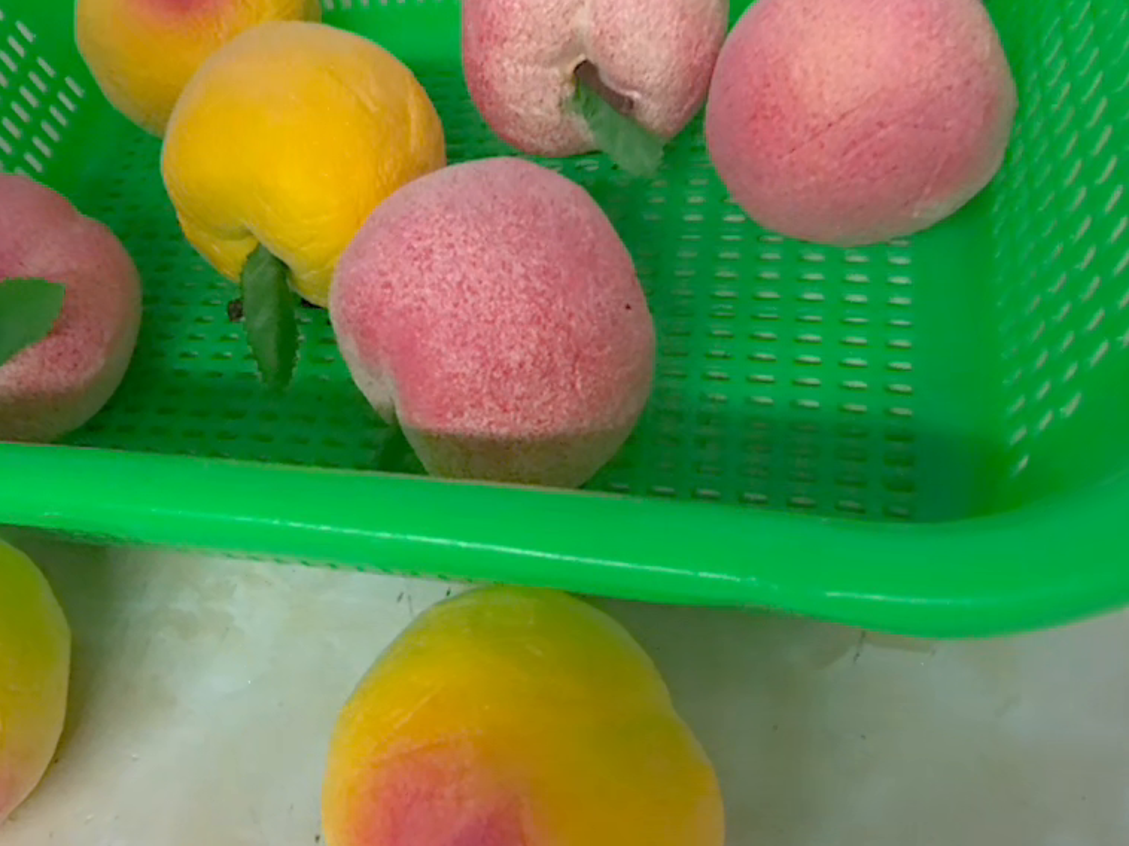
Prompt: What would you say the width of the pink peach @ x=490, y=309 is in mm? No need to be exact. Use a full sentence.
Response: The true width of the pink peach @ x=490, y=309 is 66 millimeters.

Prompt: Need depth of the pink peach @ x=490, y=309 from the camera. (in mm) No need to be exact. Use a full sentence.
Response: The photo places the pink peach @ x=490, y=309 at a depth of 219 millimeters.

